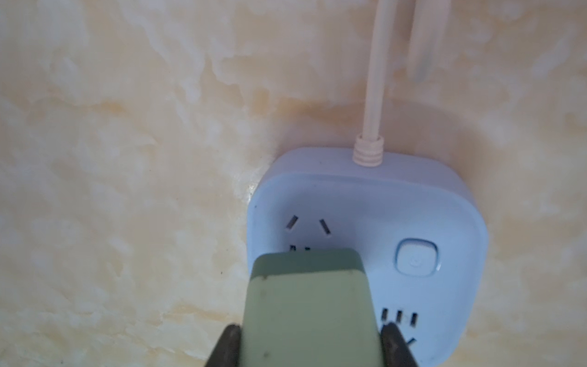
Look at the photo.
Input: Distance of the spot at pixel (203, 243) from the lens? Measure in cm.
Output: Close to 18.6 cm.
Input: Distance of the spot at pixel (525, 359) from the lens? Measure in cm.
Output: Close to 17.2 cm.
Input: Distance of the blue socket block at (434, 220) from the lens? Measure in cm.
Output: Close to 11.3 cm.
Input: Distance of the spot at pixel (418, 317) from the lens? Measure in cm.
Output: Close to 13.1 cm.
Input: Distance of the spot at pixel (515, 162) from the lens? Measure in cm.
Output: Close to 12.6 cm.
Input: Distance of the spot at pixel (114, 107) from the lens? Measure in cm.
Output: Close to 15.9 cm.
